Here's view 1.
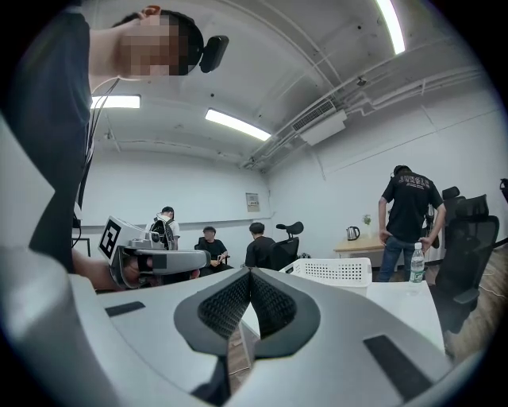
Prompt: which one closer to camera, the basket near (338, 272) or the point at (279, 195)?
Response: the basket near (338, 272)

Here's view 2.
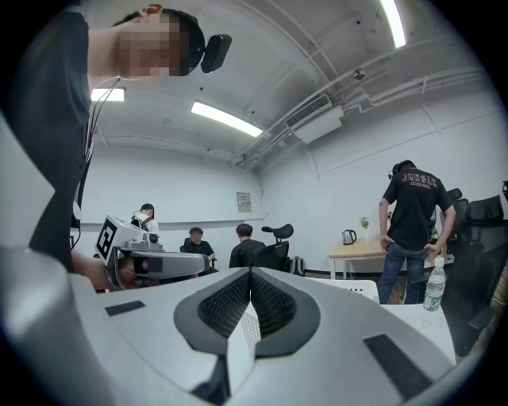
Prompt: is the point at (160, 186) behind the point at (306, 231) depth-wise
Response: no

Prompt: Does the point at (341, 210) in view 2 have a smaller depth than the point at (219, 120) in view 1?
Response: no

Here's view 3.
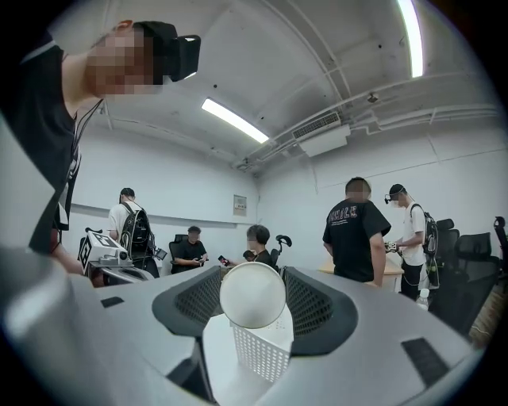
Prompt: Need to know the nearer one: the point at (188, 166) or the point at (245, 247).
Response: the point at (188, 166)

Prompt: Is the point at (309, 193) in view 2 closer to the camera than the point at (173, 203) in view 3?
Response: no

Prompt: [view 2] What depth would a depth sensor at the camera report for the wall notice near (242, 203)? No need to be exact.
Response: approximately 11 feet

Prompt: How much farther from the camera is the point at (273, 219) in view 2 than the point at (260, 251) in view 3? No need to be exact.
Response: 7 feet

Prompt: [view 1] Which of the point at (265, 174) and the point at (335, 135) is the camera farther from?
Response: the point at (265, 174)

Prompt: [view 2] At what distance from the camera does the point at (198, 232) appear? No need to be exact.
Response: approximately 7 feet

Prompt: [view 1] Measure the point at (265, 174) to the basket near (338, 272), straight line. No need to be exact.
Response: approximately 13 feet

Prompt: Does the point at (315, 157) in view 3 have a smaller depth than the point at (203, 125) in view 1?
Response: no

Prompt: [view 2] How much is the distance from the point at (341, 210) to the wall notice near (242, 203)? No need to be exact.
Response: approximately 8 feet

